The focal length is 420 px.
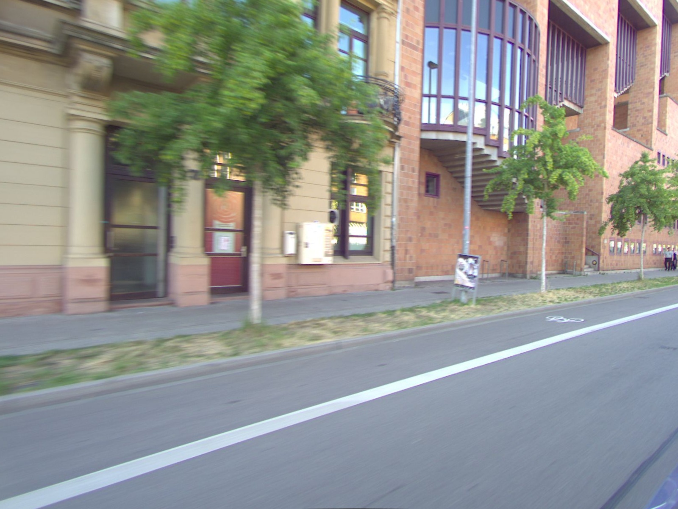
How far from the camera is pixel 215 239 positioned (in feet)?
33.0

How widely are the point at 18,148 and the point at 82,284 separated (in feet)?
7.93

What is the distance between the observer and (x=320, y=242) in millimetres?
10839

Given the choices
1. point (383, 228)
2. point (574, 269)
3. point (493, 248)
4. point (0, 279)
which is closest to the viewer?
point (0, 279)

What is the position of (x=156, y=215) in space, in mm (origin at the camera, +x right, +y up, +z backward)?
(-3882, 801, -9168)

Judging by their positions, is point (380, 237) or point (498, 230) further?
point (498, 230)

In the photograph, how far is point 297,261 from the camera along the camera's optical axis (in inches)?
424

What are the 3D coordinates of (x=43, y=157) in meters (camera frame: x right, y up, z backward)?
(-5.14, 1.63, -7.55)

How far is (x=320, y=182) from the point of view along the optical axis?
11040mm

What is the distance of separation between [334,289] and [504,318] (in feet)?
14.5

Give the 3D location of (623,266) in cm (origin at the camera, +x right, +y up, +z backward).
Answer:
(1763, -70, -2536)

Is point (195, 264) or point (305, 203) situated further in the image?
point (305, 203)

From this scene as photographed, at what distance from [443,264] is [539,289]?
3.69 meters

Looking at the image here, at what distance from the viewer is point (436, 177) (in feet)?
52.6

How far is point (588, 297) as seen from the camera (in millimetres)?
12573

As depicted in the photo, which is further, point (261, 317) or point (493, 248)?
point (493, 248)

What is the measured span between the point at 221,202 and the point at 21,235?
383 centimetres

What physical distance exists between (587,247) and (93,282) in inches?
897

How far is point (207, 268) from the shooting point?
993cm

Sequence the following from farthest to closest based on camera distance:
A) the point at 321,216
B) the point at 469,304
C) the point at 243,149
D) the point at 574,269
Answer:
the point at 574,269
the point at 321,216
the point at 469,304
the point at 243,149

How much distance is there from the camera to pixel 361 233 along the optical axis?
1250cm

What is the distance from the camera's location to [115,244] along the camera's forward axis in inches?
344

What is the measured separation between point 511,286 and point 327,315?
865cm
